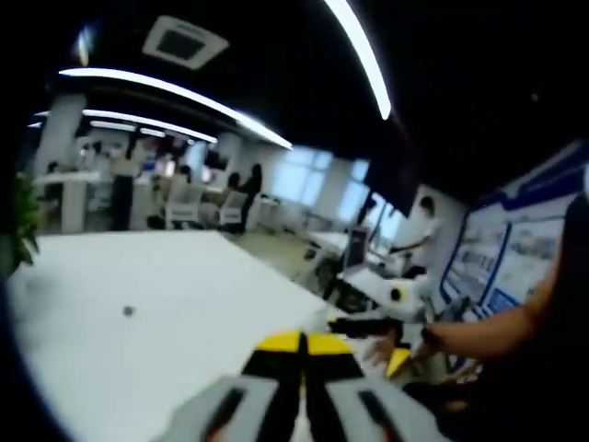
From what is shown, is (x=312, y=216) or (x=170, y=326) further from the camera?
(x=312, y=216)

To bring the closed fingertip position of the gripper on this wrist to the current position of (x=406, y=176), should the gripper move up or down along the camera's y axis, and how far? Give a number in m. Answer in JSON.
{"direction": "up", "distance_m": 0.377}

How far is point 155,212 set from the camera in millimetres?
2417

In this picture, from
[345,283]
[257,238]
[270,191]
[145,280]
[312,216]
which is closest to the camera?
[145,280]

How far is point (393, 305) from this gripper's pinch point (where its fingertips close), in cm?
21.7

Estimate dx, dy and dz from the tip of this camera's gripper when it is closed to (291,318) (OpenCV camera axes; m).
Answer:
(-0.040, 0.215, 0.493)

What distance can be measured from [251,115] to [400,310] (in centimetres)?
494.7

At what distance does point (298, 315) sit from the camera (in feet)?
2.125

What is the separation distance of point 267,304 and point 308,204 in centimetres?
424.6

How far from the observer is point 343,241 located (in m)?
2.441

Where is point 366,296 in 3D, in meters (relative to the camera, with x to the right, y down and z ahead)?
(0.266, 0.237, 0.763)

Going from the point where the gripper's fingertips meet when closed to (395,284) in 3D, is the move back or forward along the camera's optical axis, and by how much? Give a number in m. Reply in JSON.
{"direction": "forward", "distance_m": 0.158}

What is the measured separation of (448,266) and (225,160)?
481.5cm

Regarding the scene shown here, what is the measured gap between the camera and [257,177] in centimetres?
335.6

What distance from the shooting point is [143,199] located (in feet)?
6.882

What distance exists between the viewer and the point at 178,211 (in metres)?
2.137

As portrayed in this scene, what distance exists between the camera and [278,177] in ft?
16.643

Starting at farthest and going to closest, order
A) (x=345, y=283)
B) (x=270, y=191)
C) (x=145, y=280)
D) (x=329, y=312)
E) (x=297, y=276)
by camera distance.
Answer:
(x=270, y=191)
(x=297, y=276)
(x=345, y=283)
(x=329, y=312)
(x=145, y=280)

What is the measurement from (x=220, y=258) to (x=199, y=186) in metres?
1.975

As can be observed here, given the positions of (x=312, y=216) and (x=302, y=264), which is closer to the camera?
(x=302, y=264)

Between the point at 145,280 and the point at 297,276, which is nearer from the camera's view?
the point at 145,280

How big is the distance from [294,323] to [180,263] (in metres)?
0.499

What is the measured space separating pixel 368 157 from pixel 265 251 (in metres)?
3.194

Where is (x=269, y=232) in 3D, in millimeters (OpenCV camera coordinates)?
(-814, -171, 4496)

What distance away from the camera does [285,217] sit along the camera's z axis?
15.532ft

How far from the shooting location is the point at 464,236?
2.850 metres

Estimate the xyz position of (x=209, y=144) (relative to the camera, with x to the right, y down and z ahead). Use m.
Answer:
(-2.845, -2.881, 4.795)
